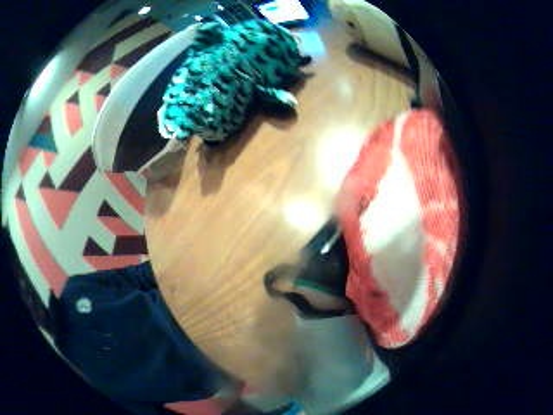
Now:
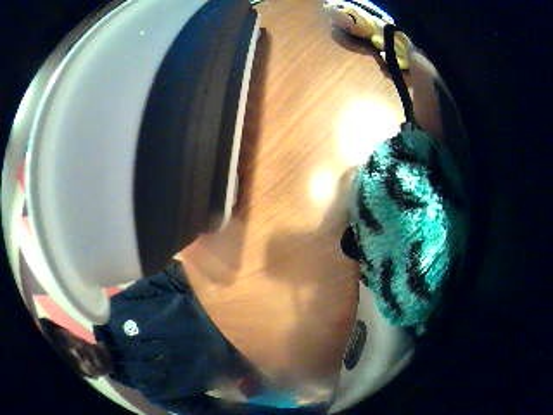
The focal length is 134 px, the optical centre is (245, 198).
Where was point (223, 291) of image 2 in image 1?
[167, 212]
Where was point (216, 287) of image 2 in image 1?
[163, 214]
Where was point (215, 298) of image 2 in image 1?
[160, 230]
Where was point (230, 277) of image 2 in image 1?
[174, 191]
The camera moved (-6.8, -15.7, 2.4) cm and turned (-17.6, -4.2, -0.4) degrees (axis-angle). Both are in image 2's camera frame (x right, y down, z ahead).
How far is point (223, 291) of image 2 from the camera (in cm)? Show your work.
Same point in image 1: (167, 212)
Lens distortion: too large to triangulate
Depth ≈ 15.2 cm
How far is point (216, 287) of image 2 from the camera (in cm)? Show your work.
Same point in image 1: (163, 214)
Lens distortion: too large to triangulate
Depth ≈ 16.1 cm
